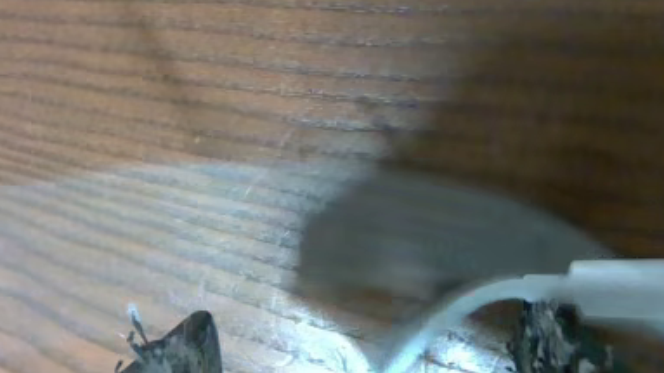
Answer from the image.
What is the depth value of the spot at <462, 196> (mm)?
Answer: Approx. 97 mm.
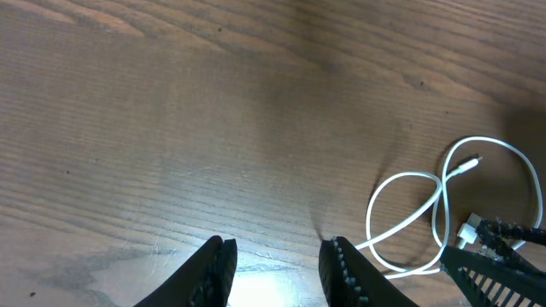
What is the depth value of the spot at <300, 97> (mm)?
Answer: Approx. 260 mm.
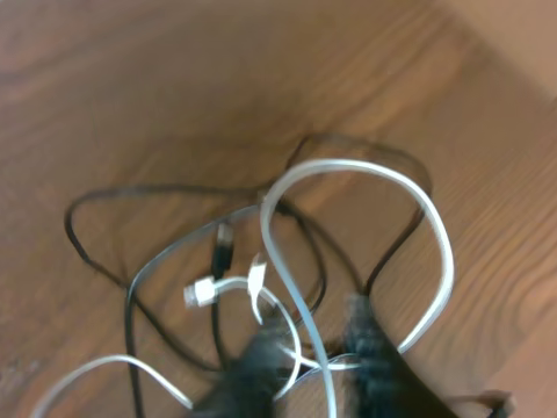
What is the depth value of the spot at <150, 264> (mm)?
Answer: Approx. 293 mm.
